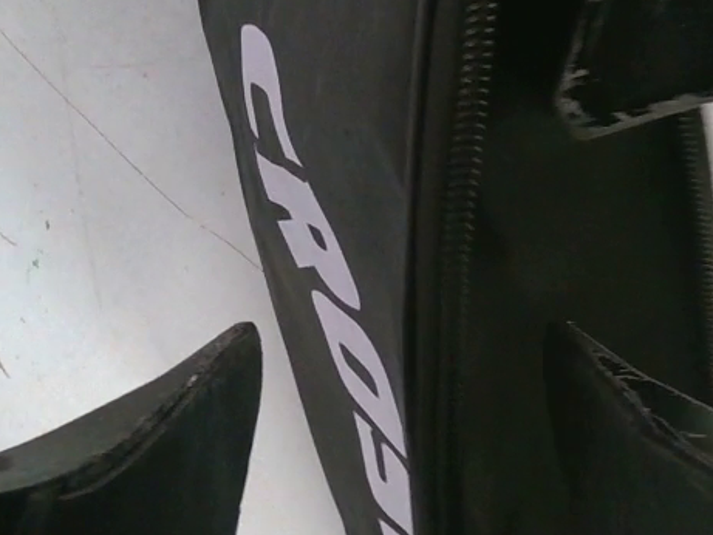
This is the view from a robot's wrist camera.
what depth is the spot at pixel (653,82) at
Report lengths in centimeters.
11.8
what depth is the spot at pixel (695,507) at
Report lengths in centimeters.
6.8
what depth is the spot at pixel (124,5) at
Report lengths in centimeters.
30.0
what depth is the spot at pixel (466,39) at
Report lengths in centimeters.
10.0
